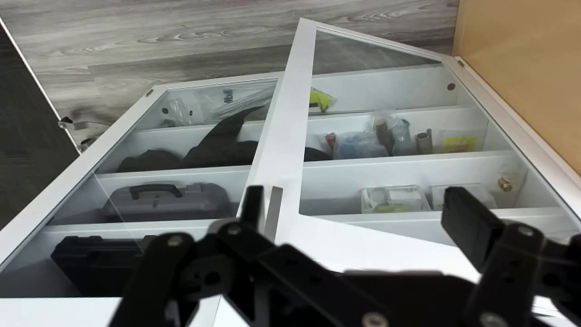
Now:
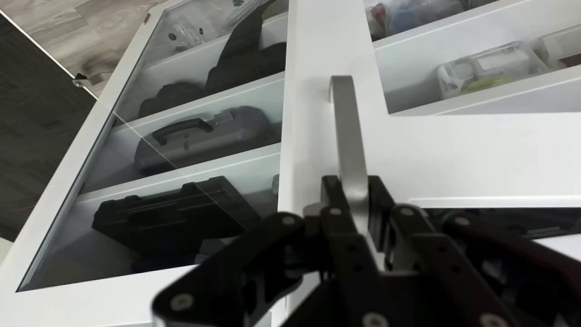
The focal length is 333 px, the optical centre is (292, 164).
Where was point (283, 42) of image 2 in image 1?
[255, 142]
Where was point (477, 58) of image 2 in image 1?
[389, 190]
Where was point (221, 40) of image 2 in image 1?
[207, 127]
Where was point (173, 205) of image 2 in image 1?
[131, 251]
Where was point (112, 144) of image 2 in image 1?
[87, 189]
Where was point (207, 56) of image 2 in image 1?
[191, 136]
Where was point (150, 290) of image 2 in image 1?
[100, 312]
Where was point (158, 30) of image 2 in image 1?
[156, 104]
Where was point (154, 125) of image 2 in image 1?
[131, 181]
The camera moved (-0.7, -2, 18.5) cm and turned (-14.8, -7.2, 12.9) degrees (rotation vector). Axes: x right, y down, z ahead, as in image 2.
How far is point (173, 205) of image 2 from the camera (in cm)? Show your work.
In image 1: (131, 251)
Lens distortion: small
With the camera's turn undone = (131, 251) rotated by (14.8, 7.2, -12.9) degrees = (197, 188)
Parallax in x = 197 - 173 = 24 px
Pixels from centre = 197 - 292 = -95 px
Depth = (focal length * move right - pixels from centre * move ahead) / parallax = (333 * (-0.7) - (-95) * 18.5) / 24 = (-233.1 - (-1757.5)) / 24 = 1524.4 / 24 = 63.5 cm
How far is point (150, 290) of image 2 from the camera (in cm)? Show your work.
In image 1: (100, 312)
Lens distortion: small
With the camera's turn undone = (100, 312) rotated by (14.8, 7.2, -12.9) degrees = (188, 242)
Parallax in y = 242 - 290 = -48 px
Pixels from centre = 242 - 164 = 78 px
Depth = (focal length * move down - pixels from centre * move ahead) / parallax = (333 * (-2) - 78 * 18.5) / (-48) = (-666 - 1443) / (-48) = -2109 / (-48) = 43.9 cm
